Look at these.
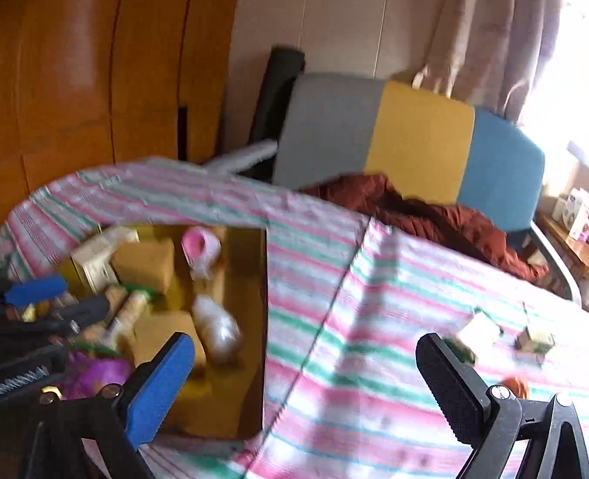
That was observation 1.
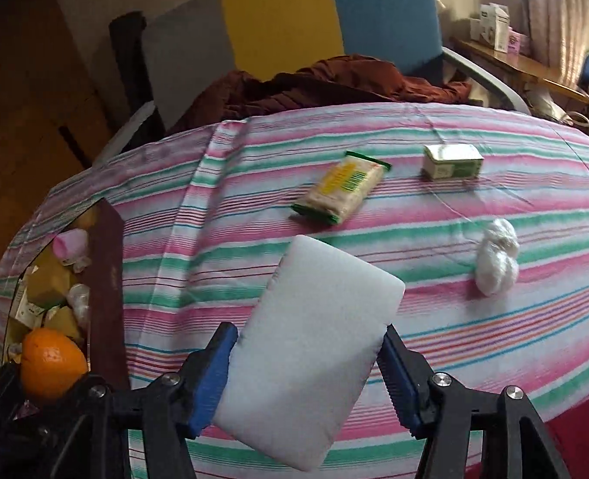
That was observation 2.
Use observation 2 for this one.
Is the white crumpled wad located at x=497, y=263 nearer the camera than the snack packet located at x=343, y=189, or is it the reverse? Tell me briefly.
The closer one is the white crumpled wad.
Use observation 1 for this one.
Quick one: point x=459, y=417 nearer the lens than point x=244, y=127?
Yes.
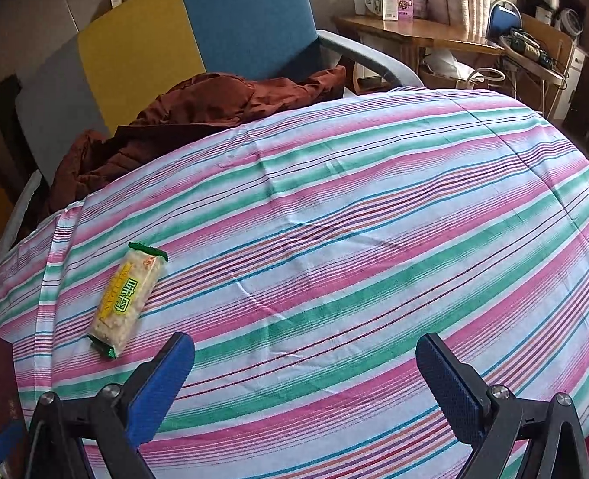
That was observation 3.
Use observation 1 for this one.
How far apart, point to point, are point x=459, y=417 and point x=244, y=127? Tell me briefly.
Approximately 156.2 centimetres.
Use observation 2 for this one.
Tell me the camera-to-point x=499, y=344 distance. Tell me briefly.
Point x=499, y=344 sits about 15.2 centimetres away.
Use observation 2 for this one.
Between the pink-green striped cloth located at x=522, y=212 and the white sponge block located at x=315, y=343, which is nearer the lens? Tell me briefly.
The closer one is the white sponge block.
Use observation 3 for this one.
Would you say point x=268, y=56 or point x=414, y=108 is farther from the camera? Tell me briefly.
That's point x=268, y=56.
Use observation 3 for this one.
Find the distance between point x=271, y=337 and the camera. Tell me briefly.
The depth is 18.3 centimetres.
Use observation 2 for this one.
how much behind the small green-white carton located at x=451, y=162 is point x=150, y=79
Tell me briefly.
Point x=150, y=79 sits 57.7 centimetres further back.
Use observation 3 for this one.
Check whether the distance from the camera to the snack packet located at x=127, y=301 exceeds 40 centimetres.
No.
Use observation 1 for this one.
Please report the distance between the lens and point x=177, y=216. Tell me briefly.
47.6 centimetres.
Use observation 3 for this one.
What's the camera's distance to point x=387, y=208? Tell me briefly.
About 23.4 centimetres.
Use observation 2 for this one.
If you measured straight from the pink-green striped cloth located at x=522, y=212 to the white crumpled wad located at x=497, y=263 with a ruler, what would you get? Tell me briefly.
It's about 13.1 centimetres.
